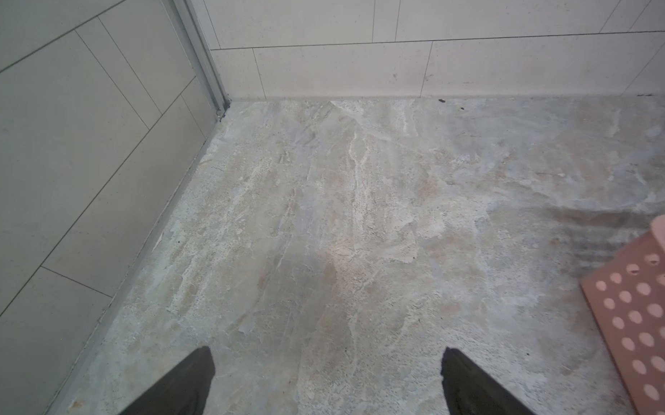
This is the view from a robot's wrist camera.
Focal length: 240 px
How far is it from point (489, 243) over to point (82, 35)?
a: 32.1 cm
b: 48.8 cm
b

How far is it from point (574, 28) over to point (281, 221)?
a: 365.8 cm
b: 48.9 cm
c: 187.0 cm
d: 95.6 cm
b

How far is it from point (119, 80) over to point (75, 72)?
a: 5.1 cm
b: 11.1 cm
a

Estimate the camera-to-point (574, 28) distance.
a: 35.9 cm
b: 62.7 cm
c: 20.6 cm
a

